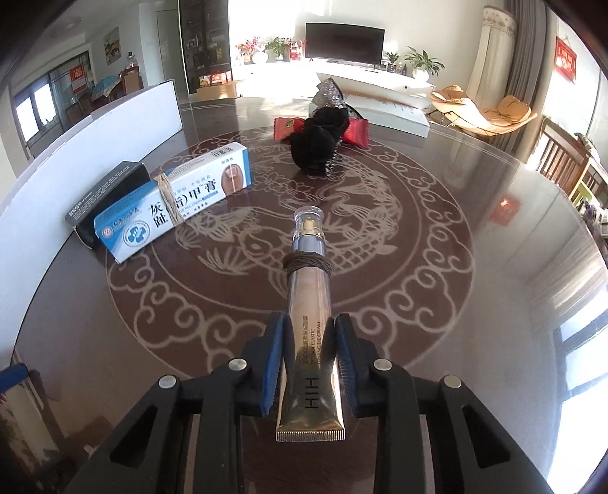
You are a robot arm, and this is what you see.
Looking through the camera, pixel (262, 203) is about 0.19m away.
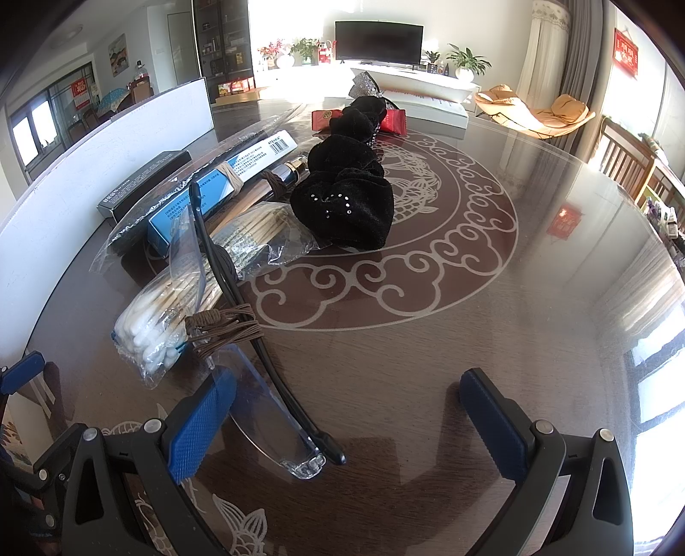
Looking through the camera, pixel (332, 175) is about 0.15m away.
